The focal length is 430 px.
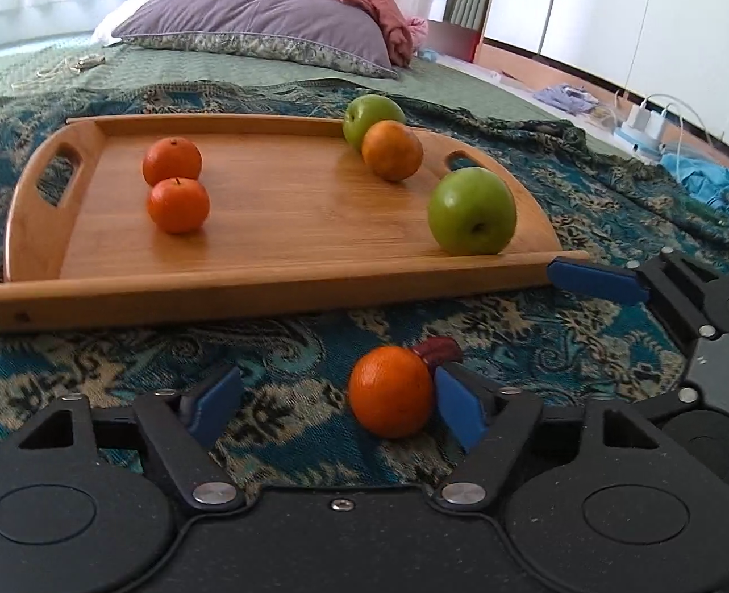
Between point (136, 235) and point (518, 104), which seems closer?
point (136, 235)

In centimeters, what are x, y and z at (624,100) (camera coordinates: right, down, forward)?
(81.5, -58.2, 102.7)

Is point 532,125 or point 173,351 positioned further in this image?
point 532,125

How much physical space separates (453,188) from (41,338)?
23.1cm

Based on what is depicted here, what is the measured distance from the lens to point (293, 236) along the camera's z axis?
0.810 feet

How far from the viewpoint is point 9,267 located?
0.469 ft

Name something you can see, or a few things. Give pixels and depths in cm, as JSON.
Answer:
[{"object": "wooden tray", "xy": [252, 295], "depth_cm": 18.2}, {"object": "loose tangerine", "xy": [389, 392], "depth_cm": 14.8}]

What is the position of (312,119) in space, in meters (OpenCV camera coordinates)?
(-0.050, -0.172, 0.385)

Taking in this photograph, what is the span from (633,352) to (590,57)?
4.264ft

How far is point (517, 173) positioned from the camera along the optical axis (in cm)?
45.3

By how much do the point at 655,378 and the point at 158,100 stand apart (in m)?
0.551

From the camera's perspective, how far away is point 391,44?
3.061ft

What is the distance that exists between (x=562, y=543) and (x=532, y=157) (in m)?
0.585

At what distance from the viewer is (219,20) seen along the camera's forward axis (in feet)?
2.473

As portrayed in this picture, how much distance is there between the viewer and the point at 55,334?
0.504 ft

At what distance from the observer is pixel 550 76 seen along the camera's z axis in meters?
1.250

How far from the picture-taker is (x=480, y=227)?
236mm

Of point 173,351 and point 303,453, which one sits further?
point 173,351
